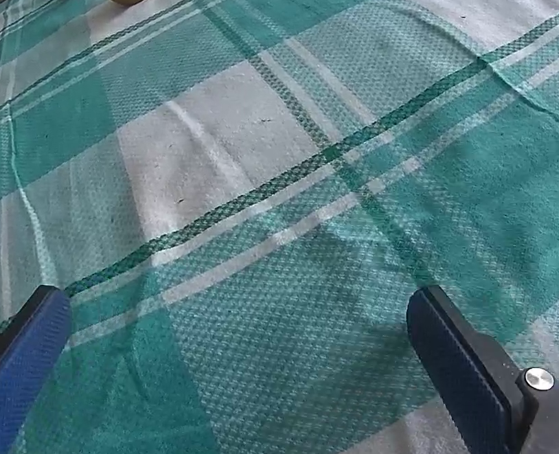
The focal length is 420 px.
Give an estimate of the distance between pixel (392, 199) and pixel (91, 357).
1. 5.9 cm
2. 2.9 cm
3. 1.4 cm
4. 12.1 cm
4. 12.1 cm

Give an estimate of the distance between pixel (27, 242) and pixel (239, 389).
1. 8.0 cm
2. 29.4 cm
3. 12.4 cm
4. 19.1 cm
3. 12.4 cm

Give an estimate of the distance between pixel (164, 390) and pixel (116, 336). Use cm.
2.8 cm.

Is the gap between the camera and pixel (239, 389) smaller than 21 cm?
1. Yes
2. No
1. Yes

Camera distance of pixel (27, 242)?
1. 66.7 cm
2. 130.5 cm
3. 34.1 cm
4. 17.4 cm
4. 17.4 cm

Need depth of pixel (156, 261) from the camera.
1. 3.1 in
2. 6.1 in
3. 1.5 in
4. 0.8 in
2. 6.1 in

